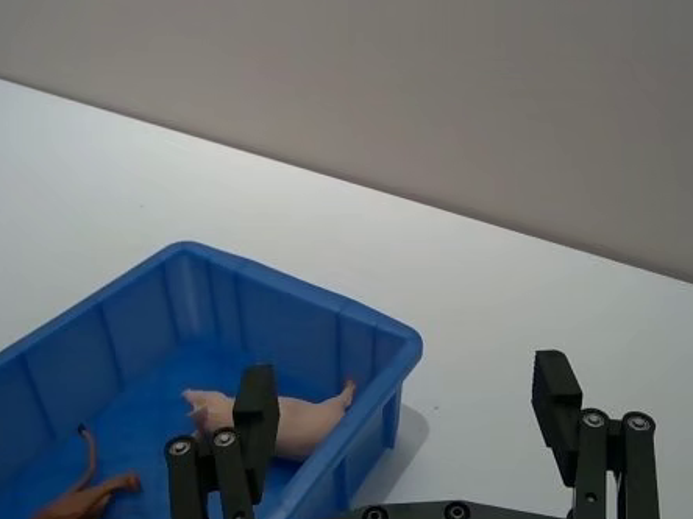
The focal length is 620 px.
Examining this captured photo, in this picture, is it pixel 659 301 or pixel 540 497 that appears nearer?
pixel 540 497

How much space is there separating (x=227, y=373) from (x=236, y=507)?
0.881 feet

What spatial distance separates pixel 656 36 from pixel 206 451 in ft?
1.339

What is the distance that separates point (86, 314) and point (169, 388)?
0.073 meters

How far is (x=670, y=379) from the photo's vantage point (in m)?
0.391

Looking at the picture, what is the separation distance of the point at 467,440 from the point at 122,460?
0.626 ft

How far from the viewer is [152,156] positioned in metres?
0.657

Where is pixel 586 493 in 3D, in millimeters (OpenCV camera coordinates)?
(51, 50, 132)

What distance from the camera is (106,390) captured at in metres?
0.372

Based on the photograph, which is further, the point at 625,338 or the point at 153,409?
the point at 625,338

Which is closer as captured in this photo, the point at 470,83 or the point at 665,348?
the point at 665,348

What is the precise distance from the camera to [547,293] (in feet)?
1.523

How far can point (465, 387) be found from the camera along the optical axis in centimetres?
39.0

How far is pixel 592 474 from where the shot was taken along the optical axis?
0.444ft

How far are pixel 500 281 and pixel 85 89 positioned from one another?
0.585 m

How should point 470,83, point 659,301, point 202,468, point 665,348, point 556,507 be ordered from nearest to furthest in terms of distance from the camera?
1. point 202,468
2. point 556,507
3. point 665,348
4. point 659,301
5. point 470,83

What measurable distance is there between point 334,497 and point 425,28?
1.200 ft

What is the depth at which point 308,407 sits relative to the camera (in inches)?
13.32

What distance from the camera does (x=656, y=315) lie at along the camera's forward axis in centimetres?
44.2

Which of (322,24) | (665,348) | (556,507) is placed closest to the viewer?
(556,507)

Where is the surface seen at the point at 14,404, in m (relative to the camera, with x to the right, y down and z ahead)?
(-0.166, 0.072, 0.323)

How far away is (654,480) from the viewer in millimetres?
135

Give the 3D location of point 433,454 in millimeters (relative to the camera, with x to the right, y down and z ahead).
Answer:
(49, 110, 351)
